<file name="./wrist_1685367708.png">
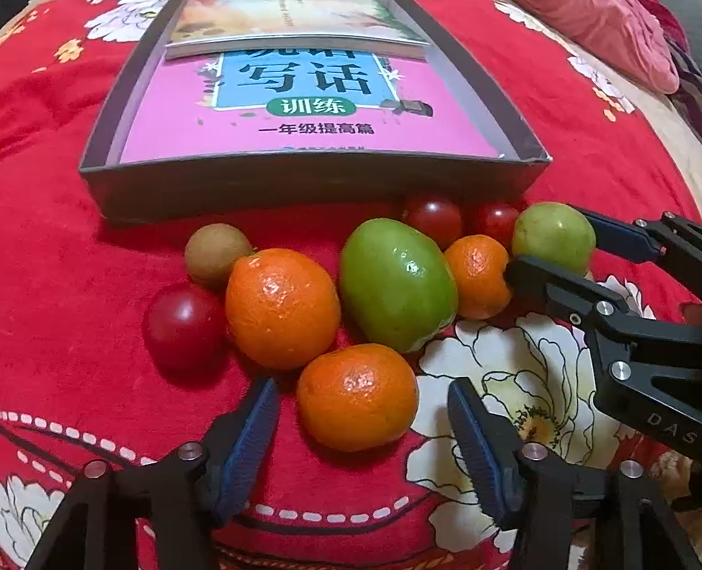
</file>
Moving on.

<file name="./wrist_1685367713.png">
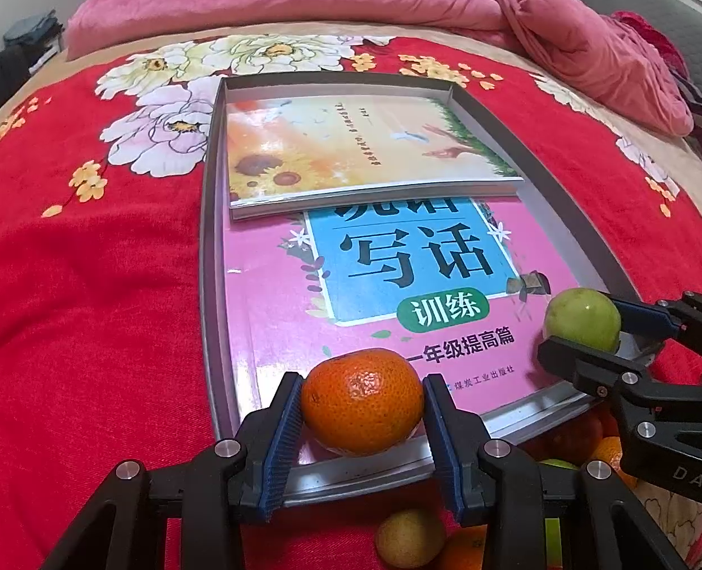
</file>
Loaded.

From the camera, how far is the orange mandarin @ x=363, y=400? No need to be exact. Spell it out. ten centimetres
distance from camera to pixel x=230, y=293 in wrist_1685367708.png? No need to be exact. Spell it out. eleven centimetres
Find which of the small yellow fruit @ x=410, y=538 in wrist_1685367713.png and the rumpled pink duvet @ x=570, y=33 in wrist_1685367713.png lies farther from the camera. the rumpled pink duvet
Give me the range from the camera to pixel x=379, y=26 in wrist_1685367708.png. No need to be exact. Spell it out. twenty-four centimetres
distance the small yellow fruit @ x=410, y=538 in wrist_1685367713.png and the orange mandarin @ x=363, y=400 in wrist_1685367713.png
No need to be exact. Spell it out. six centimetres
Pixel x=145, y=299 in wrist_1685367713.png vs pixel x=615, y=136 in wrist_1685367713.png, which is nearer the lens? pixel x=145, y=299 in wrist_1685367713.png
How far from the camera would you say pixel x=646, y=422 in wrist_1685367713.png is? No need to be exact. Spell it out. eight centimetres
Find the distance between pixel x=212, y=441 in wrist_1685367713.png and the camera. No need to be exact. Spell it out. twelve centimetres
